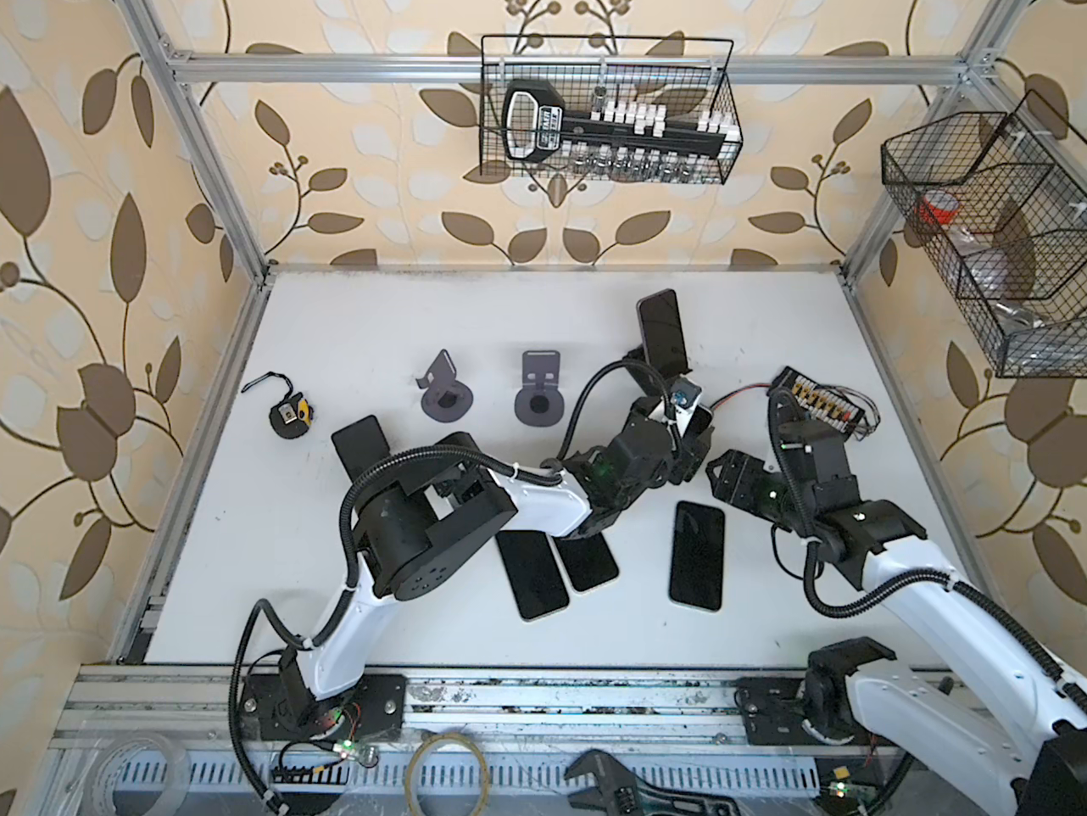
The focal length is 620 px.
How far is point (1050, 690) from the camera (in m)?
0.43
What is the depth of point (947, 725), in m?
0.54
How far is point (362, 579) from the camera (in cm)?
56.0
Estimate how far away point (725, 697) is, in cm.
76.9
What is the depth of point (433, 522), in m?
0.53
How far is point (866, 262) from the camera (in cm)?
121.7
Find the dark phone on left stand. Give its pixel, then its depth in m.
(527, 555), 0.867 m
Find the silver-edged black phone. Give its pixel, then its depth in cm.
(589, 561), 85.5 cm
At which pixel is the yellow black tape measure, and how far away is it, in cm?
(298, 413), 98.8 cm
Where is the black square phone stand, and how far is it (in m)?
(361, 444), 0.881 m
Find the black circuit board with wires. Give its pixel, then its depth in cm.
(847, 406), 101.2 cm
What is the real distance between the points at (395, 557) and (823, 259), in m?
1.08
